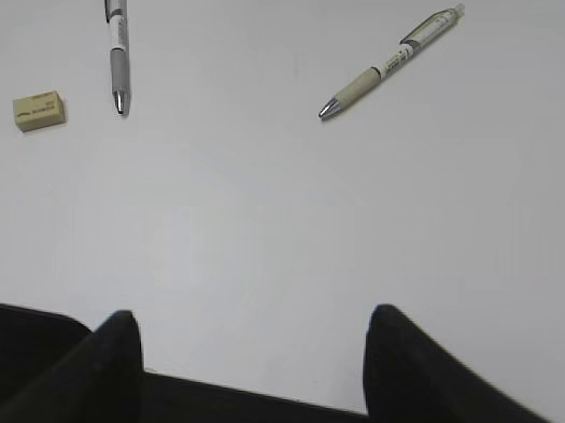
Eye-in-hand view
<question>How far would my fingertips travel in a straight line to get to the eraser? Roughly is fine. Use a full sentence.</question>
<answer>Right now, the eraser is 13 in from the gripper tips.</answer>
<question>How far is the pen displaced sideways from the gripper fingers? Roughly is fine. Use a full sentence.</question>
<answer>The left/right displacement of the pen relative to the tool tip is 4 in right.</answer>
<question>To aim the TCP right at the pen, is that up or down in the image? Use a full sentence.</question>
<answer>In the wrist camera image, pointing straight at the pen requires the gripper to move up.</answer>
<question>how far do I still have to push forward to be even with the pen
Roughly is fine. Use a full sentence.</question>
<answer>The gripper's remaining advance to be level with the pen is 12 in.</answer>
